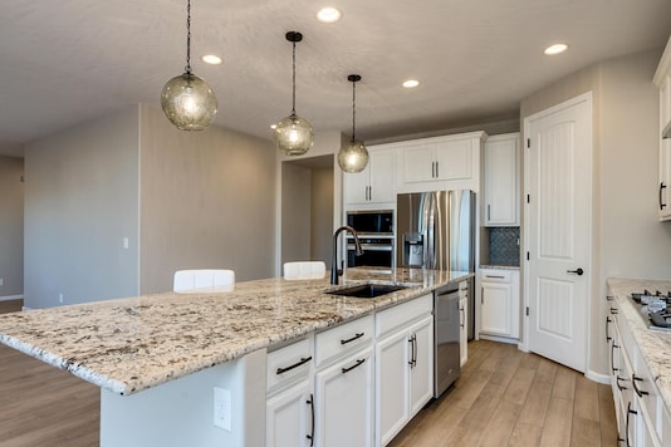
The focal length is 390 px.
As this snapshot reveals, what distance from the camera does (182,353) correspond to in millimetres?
1029

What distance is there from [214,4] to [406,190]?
3.23 metres

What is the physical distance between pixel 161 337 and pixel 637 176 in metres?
3.51

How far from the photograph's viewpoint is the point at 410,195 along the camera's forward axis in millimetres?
4780

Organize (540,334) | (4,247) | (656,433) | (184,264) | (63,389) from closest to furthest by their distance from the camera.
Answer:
1. (656,433)
2. (63,389)
3. (540,334)
4. (184,264)
5. (4,247)

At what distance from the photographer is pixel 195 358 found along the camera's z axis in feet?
3.24

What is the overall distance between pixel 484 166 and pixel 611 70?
163 centimetres

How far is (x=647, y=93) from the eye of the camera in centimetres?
303

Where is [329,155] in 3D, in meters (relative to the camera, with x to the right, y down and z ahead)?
(-0.09, -0.98, 5.60)

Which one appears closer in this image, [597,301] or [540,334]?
[597,301]

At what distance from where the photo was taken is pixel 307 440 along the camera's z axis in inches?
55.5

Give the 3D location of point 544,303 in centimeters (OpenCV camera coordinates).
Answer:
(200, 76, 371)

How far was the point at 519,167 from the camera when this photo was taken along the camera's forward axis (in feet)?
14.2

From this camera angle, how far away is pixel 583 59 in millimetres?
3182

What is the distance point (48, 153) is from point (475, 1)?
5870 mm

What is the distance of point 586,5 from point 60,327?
3.22 m

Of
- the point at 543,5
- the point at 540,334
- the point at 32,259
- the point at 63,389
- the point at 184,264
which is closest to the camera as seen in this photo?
the point at 543,5

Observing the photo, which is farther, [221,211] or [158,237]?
[221,211]

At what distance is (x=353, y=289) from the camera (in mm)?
2498

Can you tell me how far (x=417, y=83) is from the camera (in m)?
3.73

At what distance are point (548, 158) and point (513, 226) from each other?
1.11m

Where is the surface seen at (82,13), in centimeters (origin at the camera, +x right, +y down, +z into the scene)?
(-161, -134, 247)

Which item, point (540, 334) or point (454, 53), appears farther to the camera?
point (540, 334)
